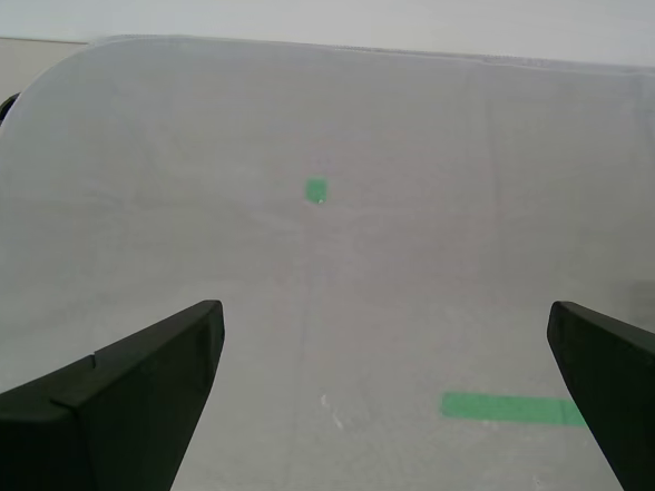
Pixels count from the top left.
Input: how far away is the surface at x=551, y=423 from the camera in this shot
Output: 31.0 cm
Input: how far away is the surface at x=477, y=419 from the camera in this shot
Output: 31.4 cm
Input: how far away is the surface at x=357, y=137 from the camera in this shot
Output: 43.7 cm
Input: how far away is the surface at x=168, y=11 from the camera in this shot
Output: 48.7 cm
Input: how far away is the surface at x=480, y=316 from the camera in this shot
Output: 35.2 cm
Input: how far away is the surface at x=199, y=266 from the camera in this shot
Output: 37.6 cm
